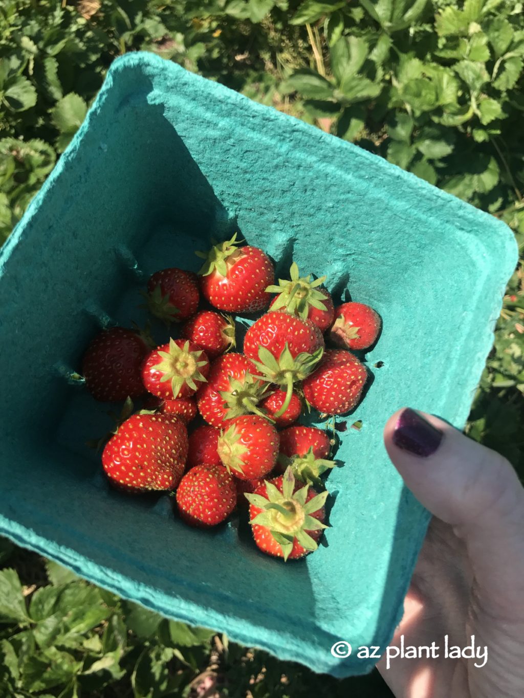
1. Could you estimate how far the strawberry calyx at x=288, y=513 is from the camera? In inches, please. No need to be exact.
12 inches
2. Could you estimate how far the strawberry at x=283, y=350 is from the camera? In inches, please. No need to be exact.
12 inches
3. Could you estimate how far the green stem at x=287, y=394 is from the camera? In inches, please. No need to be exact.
12 inches
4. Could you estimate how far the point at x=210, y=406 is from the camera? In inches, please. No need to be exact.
13 inches
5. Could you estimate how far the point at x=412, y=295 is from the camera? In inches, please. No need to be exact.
13 inches
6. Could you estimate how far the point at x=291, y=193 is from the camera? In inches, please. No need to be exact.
12 inches
